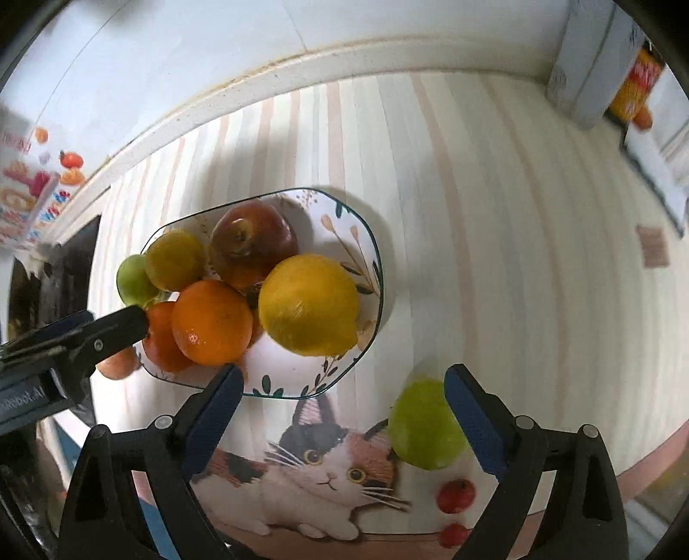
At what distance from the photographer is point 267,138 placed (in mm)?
247

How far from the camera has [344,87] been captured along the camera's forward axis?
0.236m

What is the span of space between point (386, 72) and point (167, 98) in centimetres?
28.1

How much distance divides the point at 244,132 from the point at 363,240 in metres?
0.216

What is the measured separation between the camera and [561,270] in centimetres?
16.5

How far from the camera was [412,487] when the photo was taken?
0.169 metres

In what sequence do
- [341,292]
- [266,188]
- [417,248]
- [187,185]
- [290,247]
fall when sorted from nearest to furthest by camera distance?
[341,292] → [290,247] → [417,248] → [266,188] → [187,185]

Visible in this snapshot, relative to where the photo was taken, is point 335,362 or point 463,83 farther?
point 463,83

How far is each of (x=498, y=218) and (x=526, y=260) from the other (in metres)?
0.041

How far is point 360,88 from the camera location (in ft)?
0.759

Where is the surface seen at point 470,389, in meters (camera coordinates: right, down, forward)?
(0.048, 0.036, 0.087)

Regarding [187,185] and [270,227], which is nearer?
[270,227]

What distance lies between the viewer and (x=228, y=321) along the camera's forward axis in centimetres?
16.9

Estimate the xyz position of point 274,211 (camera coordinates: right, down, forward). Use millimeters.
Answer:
(-46, -55, 170)

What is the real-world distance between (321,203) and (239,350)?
4.88 inches

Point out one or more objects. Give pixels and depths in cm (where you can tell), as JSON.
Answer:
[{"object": "flower-patterned plate", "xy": [345, 228], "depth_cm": 18.8}, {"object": "green apple", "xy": [426, 424], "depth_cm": 13.7}, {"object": "white carton", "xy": [590, 86]}, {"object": "big yellow citrus", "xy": [310, 304], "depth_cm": 13.9}, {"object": "red-brown apple", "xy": [254, 244], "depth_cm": 15.9}]

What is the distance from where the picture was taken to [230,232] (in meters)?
0.160

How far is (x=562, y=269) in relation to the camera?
6.51 inches
